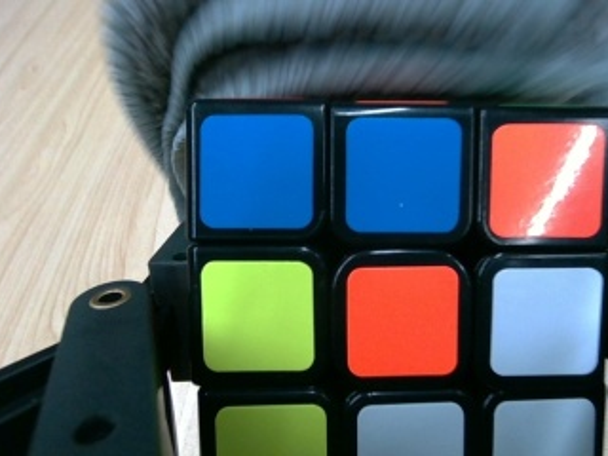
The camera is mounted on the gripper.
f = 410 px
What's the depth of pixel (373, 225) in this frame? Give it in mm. 70
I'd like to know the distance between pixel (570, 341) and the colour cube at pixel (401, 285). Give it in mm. 31
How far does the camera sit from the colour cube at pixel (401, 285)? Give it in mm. 69
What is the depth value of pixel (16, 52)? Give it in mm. 366
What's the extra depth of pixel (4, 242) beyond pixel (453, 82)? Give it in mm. 180
